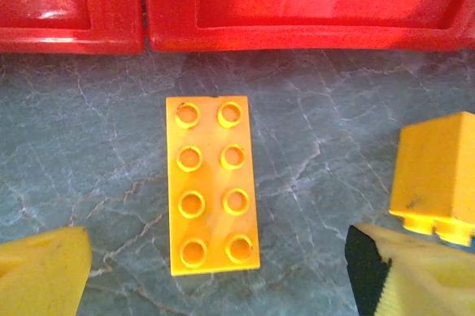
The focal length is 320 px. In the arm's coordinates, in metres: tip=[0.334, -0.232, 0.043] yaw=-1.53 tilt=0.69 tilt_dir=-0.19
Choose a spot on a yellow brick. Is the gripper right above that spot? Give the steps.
Yellow brick: at (213, 231)
Where the gripper would land: (205, 235)
Offset right in the image ~ 0.003 m
Offset up in the image ~ 0.001 m
Image right, in the arm's axes = (cos(yaw), sin(yaw)) = (cos(-1.53), sin(-1.53)) = (0.041, -0.999)
Image up, in the arm's axes = (-sin(yaw), cos(yaw)) = (0.999, 0.041)
Move = offset right * image right + offset up * image up = 0.003 * (0.041, -0.999) + 0.001 * (0.999, 0.041) = (0.001, -0.003) m
New position = tip + move = (0.334, -0.232) + (0.001, -0.003) = (0.335, -0.235) m
Distance to move = sqrt(0.001**2 + (-0.003)**2) = 0.003 m
Lined up (within 0.02 m)? 0.003 < 0.02, so yes
